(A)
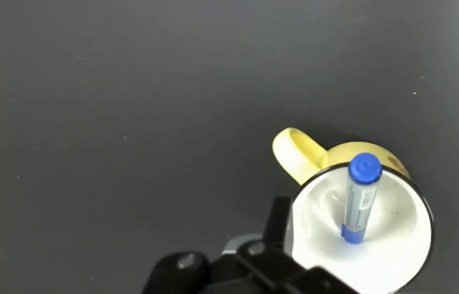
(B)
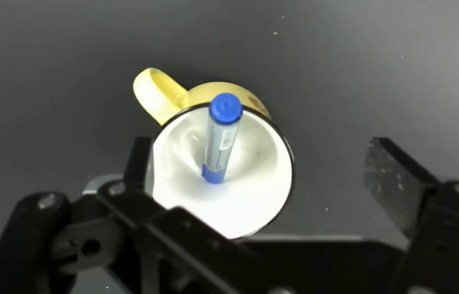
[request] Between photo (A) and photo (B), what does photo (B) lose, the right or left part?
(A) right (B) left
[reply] (B)
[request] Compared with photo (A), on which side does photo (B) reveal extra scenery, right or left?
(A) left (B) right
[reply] (B)
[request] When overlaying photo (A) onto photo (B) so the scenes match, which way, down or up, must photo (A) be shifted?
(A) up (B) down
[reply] (A)
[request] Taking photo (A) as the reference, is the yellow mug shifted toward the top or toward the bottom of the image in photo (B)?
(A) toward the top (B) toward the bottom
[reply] (A)
